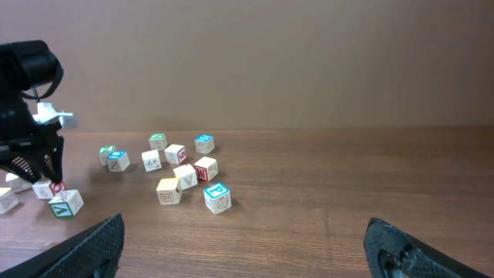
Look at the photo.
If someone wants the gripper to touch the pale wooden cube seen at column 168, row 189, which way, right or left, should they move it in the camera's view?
Left

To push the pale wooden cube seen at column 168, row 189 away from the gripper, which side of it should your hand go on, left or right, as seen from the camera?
Right

